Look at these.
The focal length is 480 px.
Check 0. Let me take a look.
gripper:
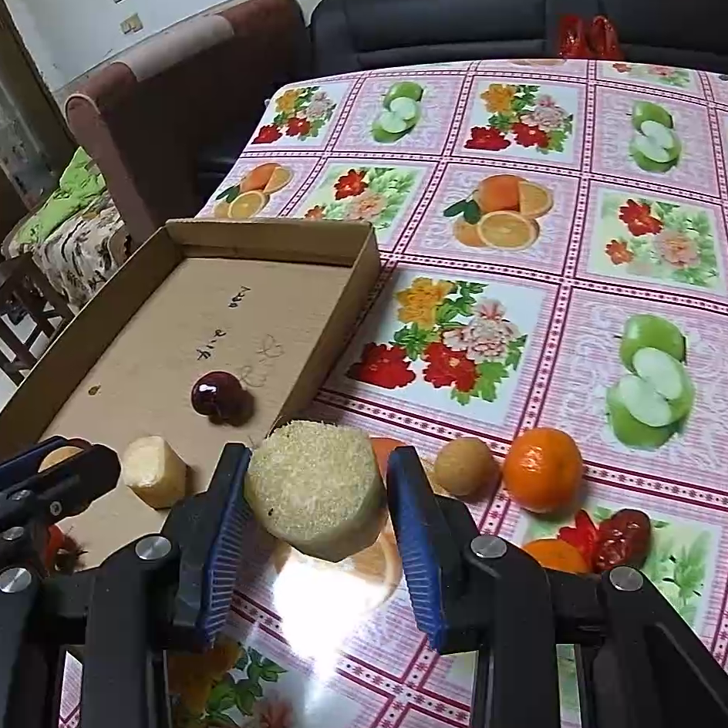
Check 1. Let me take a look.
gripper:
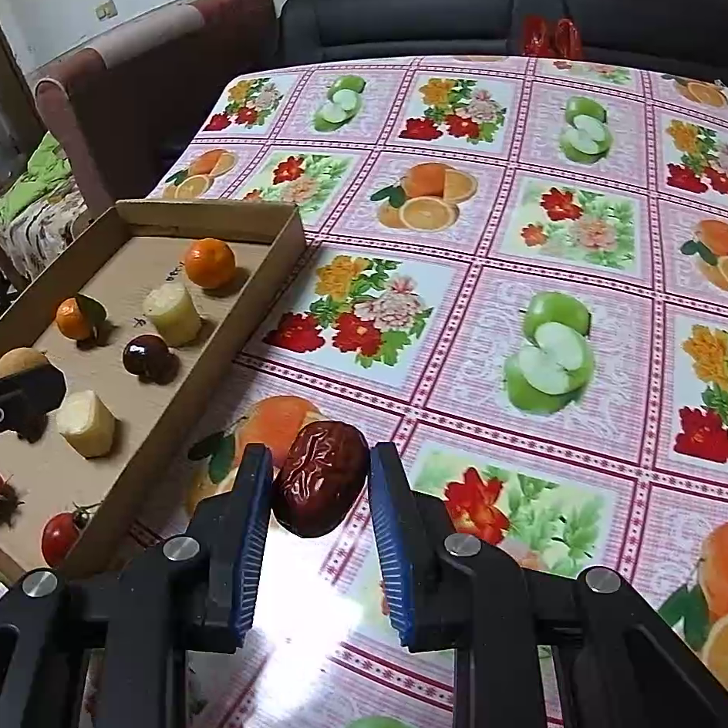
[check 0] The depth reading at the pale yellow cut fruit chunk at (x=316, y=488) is 10.7 cm.
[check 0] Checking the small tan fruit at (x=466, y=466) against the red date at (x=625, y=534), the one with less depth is the red date.
